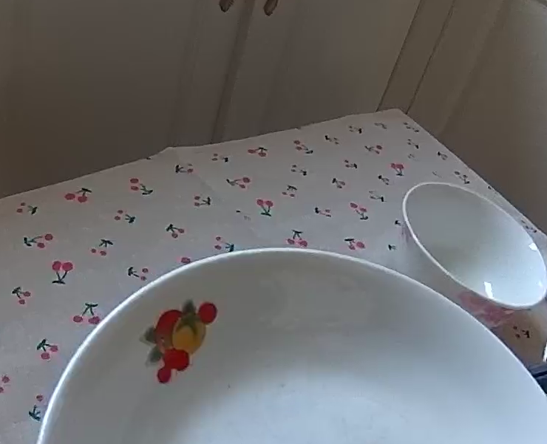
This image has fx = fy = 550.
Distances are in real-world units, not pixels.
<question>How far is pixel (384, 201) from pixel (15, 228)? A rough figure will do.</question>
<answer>27 cm</answer>
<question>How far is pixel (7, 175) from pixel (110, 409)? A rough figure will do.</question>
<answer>54 cm</answer>
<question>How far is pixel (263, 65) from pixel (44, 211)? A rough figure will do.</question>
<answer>51 cm</answer>
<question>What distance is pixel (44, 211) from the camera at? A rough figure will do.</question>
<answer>33 cm</answer>
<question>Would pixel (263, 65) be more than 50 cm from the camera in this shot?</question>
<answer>Yes</answer>
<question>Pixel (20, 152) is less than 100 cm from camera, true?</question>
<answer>Yes</answer>
